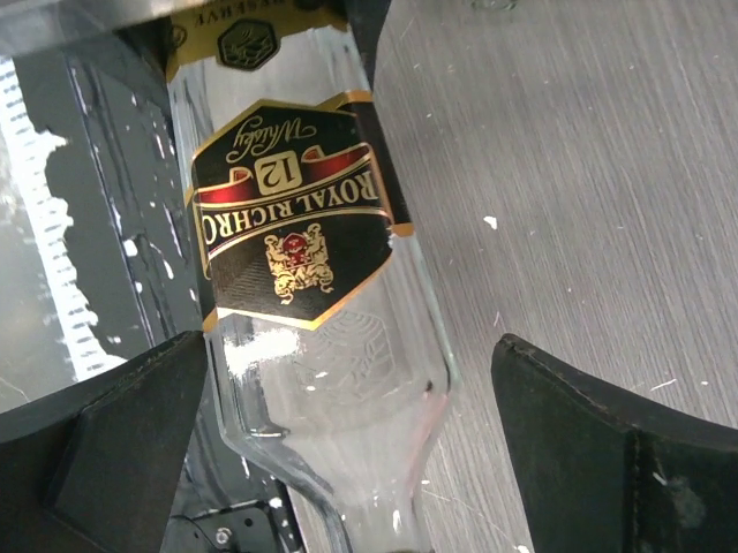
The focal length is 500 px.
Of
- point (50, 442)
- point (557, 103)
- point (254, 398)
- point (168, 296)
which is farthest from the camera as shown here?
point (168, 296)

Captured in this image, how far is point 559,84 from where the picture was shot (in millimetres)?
328

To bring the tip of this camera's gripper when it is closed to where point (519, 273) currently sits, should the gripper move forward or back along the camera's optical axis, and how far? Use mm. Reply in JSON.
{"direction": "forward", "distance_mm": 185}

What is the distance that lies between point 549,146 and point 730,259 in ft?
0.44

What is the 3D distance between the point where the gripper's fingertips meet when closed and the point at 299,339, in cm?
2.3

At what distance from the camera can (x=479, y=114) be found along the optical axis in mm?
335

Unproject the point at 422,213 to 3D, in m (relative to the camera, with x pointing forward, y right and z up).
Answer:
(0.341, 0.036, 0.043)

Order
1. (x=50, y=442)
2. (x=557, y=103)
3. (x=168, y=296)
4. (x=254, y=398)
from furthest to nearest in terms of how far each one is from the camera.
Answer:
(x=168, y=296)
(x=557, y=103)
(x=254, y=398)
(x=50, y=442)

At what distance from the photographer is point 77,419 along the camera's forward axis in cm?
8.1

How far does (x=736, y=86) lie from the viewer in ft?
1.04

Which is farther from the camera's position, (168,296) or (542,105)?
(168,296)

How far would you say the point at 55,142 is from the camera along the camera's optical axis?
365 millimetres

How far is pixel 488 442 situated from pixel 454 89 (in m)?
0.24

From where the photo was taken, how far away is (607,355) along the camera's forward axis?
330 millimetres

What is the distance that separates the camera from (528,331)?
335 millimetres

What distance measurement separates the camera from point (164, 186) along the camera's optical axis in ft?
1.18

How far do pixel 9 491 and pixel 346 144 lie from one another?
110 millimetres

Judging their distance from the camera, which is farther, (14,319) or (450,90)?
(14,319)

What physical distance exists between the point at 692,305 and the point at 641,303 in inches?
1.21

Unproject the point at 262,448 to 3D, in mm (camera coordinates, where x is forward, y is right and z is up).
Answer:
(128, -28, -45)

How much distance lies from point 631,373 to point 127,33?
333mm

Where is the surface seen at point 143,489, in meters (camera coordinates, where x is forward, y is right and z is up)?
(0.105, -0.049, -0.046)

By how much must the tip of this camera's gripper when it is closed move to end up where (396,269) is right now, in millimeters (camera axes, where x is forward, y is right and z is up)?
(-16, 14, 22)

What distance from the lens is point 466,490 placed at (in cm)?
34.2

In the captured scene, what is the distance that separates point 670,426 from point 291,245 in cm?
9.3

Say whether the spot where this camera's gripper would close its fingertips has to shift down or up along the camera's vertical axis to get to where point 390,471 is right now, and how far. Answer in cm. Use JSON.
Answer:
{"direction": "down", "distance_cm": 3.1}
